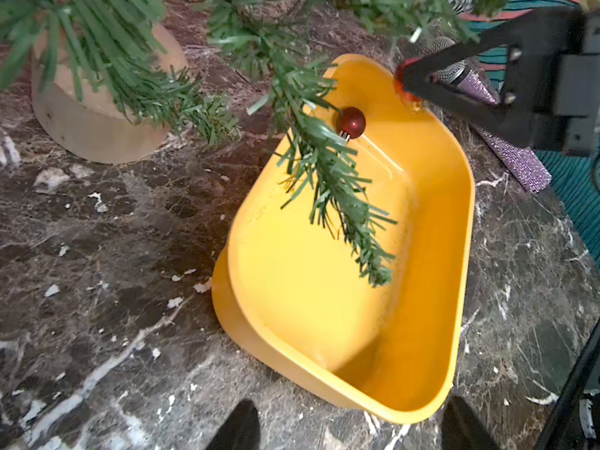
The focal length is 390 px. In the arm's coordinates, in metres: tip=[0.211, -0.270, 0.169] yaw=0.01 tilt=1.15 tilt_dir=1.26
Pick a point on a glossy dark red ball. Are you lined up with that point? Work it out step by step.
Glossy dark red ball: at (352, 120)
Spot straight below the gripper: (174, 445)
Gap right in the image ≈ 0.090 m
Gap up in the image ≈ 0.237 m
Image right, in the arm's axes = (cos(yaw), sin(yaw)) = (cos(0.01), sin(0.01)) = (1.000, 0.010)
Image up, in the arm's axes = (-sin(yaw), cos(yaw)) = (-0.010, 1.000)
Move = gap right · image right + gap up · image up = 0.090 · (1.000, 0.010) + 0.237 · (-0.010, 1.000) = (0.088, 0.238) m
New position = tip + move = (0.211, -0.270) + (0.088, 0.238) = (0.299, -0.032) m
Distance to move = √(0.088² + 0.238²) = 0.254 m
Lined up (within 0.02 m)? 0.254 ≥ 0.02, so no
